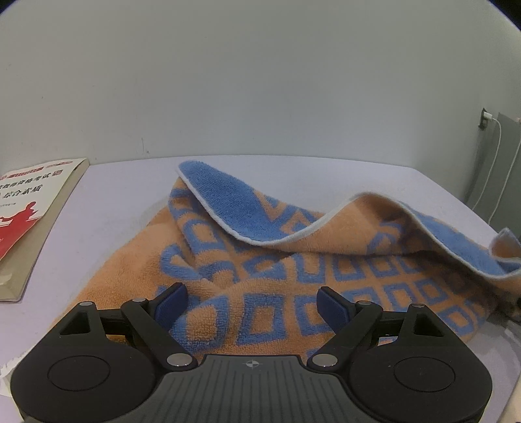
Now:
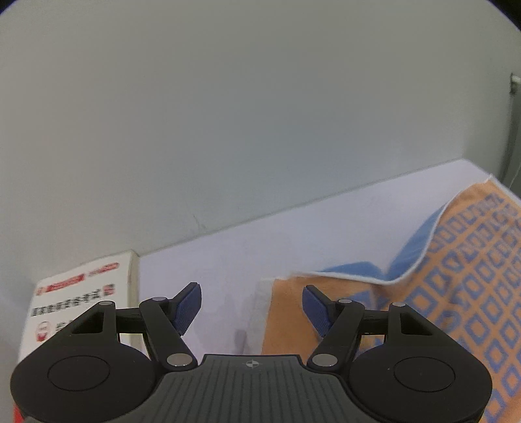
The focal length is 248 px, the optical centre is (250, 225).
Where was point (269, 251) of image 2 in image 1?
hidden
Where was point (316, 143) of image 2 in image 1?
[243, 95]
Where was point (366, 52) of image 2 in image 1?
[299, 38]
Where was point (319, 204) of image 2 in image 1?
[242, 151]
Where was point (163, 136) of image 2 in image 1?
[135, 62]
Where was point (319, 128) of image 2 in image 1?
[247, 84]
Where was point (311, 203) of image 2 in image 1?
[234, 148]
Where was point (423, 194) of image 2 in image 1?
[346, 169]
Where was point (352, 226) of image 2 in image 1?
[263, 168]
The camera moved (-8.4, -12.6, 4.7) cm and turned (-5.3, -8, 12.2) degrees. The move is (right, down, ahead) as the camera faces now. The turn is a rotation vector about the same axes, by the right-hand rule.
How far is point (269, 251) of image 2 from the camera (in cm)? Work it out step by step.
Match in image 1: hidden, so can't triangulate
Depth: about 28.2 cm
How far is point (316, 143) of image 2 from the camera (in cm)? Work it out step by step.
Match in image 1: (243, 95)
Lens distortion: too large to triangulate
Depth: about 26.1 cm
